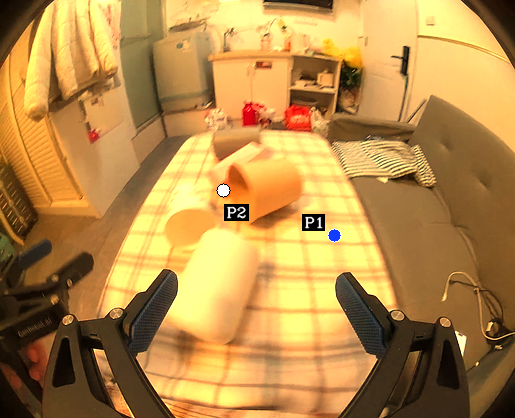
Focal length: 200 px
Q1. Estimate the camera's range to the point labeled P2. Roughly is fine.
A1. Close to 31 centimetres.

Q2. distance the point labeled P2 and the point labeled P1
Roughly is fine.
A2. 18 centimetres

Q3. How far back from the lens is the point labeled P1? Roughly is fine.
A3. That's 27 centimetres.

